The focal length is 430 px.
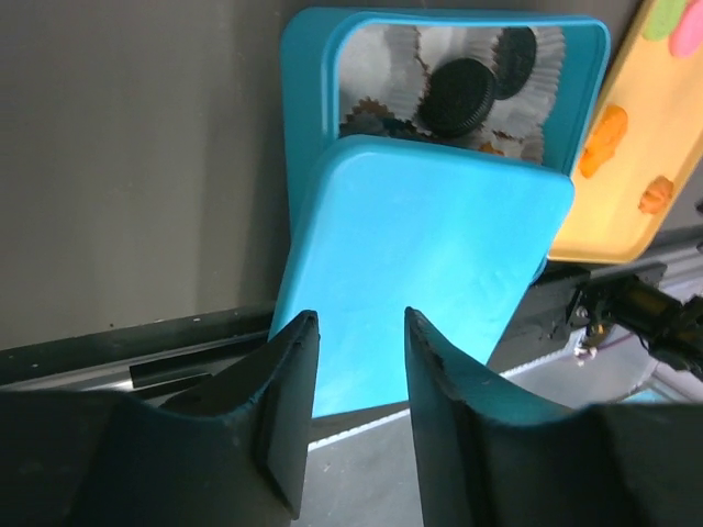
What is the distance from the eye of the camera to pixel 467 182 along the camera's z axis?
0.731 ft

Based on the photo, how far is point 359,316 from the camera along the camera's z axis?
0.801 ft

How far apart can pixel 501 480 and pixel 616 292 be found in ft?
1.850

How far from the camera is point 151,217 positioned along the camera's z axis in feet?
0.733

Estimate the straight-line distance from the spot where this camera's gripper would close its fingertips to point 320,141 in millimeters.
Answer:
89

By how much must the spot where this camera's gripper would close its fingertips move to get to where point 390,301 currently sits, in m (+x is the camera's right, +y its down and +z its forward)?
(0.018, 0.002, 0.099)

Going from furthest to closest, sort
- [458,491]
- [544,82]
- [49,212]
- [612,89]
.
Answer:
[612,89] > [544,82] > [49,212] > [458,491]

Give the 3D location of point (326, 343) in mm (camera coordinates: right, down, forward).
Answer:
(-17, 45, 243)

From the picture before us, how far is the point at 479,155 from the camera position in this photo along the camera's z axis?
22.6cm

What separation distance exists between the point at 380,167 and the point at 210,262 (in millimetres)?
122

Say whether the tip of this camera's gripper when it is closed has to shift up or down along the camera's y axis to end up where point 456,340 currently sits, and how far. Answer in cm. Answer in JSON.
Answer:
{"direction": "down", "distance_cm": 3.5}

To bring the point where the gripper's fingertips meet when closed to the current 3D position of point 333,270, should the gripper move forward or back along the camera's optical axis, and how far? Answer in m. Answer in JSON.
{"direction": "forward", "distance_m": 0.066}

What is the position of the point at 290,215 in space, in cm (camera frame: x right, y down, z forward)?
(-4.0, -2.9, 25.8)

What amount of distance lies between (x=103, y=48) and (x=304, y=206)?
10.8cm

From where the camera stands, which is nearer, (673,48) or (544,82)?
(544,82)

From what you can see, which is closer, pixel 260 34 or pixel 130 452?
pixel 130 452

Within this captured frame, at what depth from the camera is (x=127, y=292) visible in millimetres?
237

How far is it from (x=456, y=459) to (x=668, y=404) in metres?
0.040

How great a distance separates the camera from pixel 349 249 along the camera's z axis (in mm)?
212

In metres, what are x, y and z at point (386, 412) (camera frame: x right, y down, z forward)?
(0.028, 0.142, 0.412)

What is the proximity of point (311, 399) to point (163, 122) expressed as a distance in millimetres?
154

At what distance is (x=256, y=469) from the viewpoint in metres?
0.067

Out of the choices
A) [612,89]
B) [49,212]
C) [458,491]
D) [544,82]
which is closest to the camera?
[458,491]

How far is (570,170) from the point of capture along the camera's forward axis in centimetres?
29.0

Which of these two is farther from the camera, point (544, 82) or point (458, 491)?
point (544, 82)

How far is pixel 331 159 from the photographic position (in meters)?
0.182
